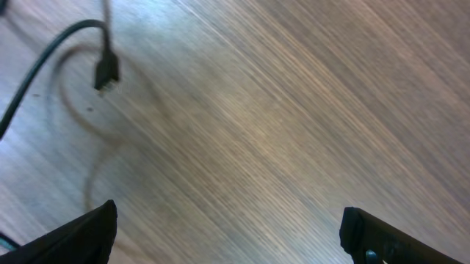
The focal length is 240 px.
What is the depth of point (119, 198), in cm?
21.1
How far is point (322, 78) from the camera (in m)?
0.21
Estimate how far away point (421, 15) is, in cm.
21.1
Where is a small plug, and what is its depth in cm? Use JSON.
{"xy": [106, 76], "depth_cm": 20.9}
